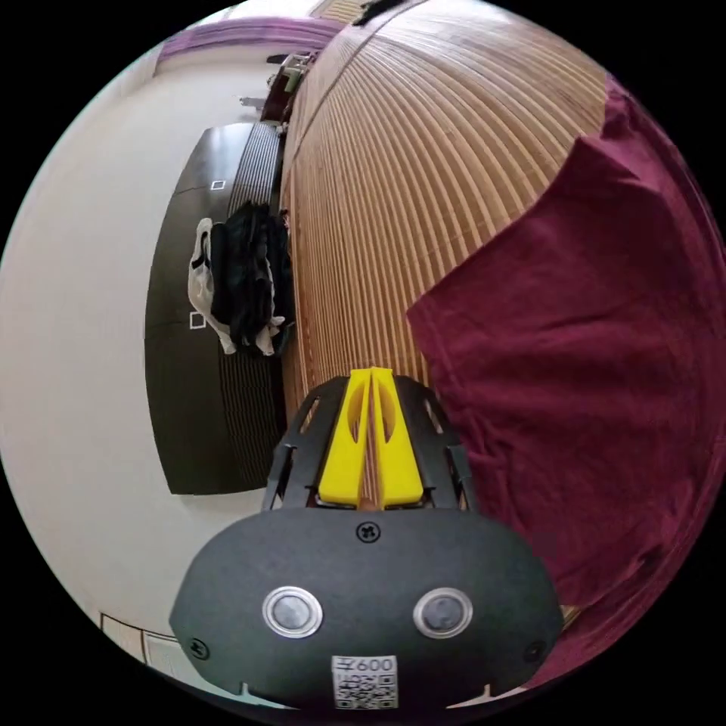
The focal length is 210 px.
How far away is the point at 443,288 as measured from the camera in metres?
0.137

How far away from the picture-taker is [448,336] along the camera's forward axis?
0.453 ft
